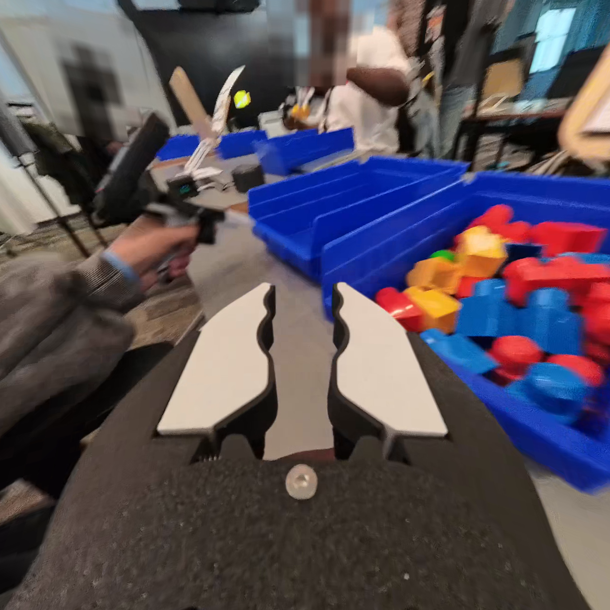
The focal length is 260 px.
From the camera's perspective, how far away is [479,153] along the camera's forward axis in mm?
3599

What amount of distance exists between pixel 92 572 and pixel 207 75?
416.3cm

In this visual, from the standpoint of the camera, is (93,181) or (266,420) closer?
(266,420)

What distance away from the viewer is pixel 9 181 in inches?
127.31

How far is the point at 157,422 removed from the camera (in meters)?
0.063

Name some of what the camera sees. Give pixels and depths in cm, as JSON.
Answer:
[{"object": "full bin", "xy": [548, 462], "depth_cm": 14.4}, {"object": "blocks", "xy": [515, 297], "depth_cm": 23.1}, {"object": "grey table", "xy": [297, 379], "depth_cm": 24.4}, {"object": "grey sleeve", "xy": [59, 316], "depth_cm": 24.5}]

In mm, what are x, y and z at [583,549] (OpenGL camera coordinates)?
(148, -129, -135)

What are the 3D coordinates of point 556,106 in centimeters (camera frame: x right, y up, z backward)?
(170.5, 134.9, -173.7)

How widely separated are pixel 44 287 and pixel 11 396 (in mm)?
96

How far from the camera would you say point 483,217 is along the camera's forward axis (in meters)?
0.322

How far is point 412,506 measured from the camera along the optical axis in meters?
0.046

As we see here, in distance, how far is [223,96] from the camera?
73.88 inches

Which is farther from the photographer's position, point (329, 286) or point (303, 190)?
point (303, 190)

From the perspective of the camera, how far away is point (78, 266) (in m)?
0.275

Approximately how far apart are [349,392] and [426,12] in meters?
2.161

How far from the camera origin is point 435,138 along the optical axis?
1230mm

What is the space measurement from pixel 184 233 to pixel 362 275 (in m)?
0.230

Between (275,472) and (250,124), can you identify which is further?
(250,124)
